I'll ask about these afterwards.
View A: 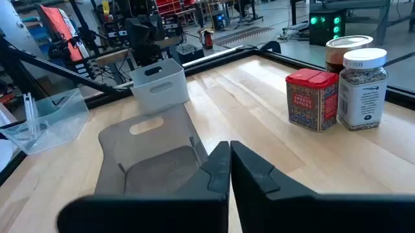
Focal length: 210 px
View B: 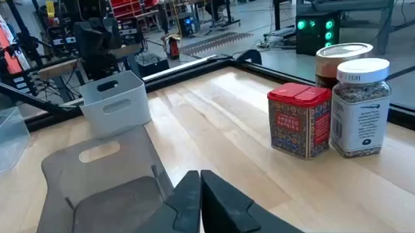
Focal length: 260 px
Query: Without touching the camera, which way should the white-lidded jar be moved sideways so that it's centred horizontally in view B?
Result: left
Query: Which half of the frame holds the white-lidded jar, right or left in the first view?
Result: right
